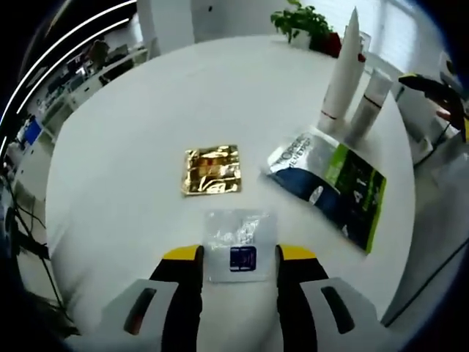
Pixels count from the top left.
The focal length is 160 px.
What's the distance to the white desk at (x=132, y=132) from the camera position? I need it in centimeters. 22 cm.
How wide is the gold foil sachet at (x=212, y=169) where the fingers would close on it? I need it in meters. 0.06 m.
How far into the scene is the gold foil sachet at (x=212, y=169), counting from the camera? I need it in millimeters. 171 mm.
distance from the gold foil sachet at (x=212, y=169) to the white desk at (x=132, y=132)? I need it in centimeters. 18 cm.
